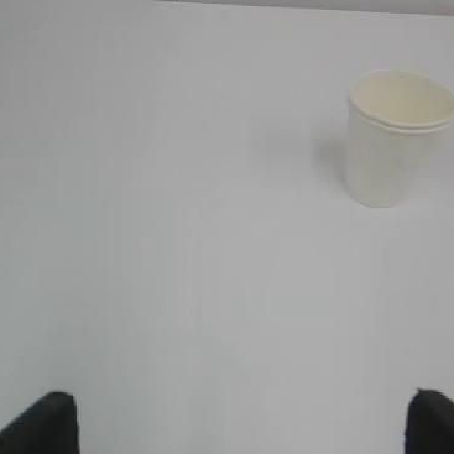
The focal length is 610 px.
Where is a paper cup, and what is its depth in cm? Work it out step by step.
Position in the image: (400, 110)
Opposite edges: (349, 114), (427, 158)
Span in pixels = √((427 - 349)² + (158 - 114)²) = 90 px
Physical span ≈ 6.5 cm
Distance from the camera = focal length · physical span / span in pixels = 610 · 6.5 / 90 = 44.1 cm
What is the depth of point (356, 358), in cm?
39.5
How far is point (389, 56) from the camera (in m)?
0.618
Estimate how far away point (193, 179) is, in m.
0.495
